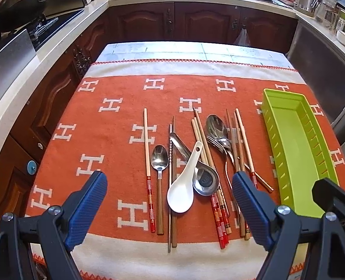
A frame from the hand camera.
i need the depth for the short steel spoon seen at 204,178
Report lengths in cm. Answer: Approx. 27.7 cm.
Which is further into the scene, the point at 190,9 or the single red-tipped wooden chopstick seen at 146,148? Answer: The point at 190,9.
Measured from the camera, is the point at 94,25 farther than the point at 263,121? True or false? Answer: True.
Find the distance between the point at 202,92 and the camera. Report lengths in cm. Answer: Approx. 40.5 cm.
From the camera, how far is the point at 193,137, in cm? Answer: Approx. 33.5 cm.
